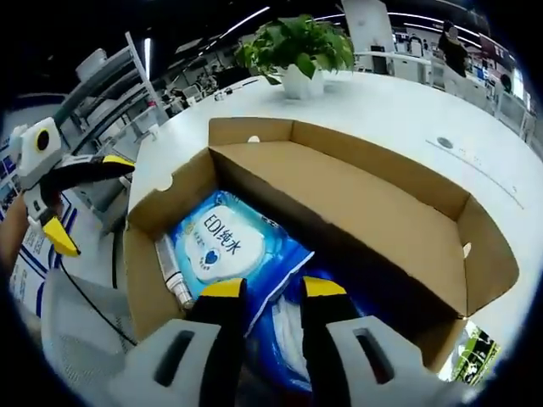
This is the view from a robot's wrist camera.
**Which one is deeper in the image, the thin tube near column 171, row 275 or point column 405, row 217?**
The thin tube near column 171, row 275

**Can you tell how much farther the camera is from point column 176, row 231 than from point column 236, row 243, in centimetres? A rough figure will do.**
6 centimetres

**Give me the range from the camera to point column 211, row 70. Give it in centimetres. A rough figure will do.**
470 centimetres

